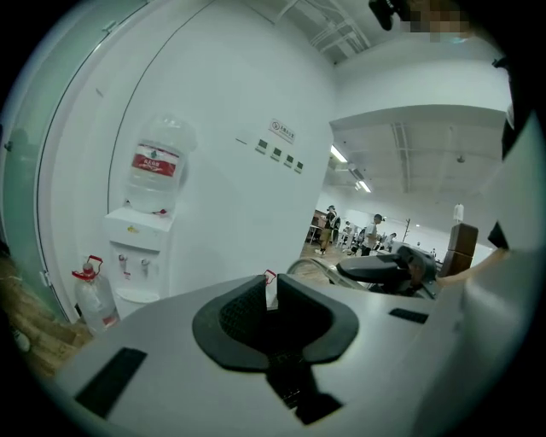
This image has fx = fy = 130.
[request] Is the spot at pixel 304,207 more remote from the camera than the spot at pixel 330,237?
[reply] no
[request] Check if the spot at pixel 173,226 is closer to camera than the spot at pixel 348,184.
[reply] yes
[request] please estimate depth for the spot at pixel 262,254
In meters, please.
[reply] 1.053
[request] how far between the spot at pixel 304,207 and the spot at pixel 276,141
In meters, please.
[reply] 0.637
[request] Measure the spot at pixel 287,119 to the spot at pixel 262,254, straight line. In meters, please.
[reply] 1.131
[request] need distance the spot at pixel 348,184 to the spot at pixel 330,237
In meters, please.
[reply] 2.085
